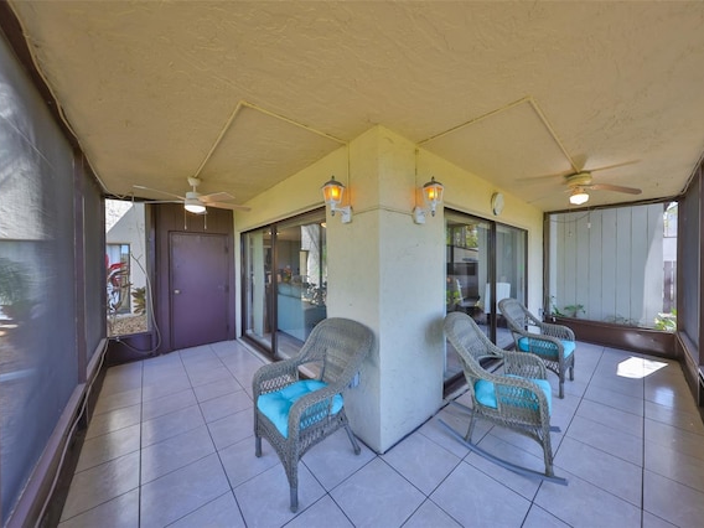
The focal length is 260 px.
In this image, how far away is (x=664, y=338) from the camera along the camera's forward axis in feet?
11.1

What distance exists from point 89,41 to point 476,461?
3158mm

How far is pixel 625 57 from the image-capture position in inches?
45.4

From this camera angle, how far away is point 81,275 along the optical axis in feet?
7.46

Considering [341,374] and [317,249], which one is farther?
[317,249]

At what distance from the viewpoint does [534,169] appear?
2528 millimetres

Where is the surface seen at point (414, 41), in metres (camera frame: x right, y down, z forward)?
(0.29, -0.99, 1.14)

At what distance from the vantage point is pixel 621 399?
241 cm

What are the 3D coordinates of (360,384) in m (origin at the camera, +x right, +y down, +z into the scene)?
(0.08, 0.96, 2.07)

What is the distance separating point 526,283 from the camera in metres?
3.93

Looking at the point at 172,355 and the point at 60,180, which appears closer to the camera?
the point at 60,180

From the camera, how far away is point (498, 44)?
112cm

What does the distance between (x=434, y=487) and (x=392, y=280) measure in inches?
52.5

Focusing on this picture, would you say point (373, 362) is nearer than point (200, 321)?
Yes

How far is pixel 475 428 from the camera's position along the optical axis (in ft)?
6.94

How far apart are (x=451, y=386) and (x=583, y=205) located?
3644 millimetres

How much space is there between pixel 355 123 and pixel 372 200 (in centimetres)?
54

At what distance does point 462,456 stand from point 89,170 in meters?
4.20

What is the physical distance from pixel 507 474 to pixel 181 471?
218 centimetres

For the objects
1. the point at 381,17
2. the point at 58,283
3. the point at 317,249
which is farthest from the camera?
the point at 317,249

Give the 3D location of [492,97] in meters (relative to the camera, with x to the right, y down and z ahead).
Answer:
(0.84, -0.99, 1.49)

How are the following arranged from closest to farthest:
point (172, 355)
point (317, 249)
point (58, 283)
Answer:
point (58, 283) → point (317, 249) → point (172, 355)

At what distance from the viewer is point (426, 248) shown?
2239 millimetres
